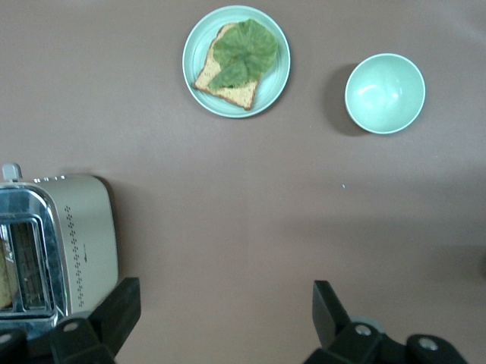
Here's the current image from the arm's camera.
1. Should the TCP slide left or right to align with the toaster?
The toaster? left.
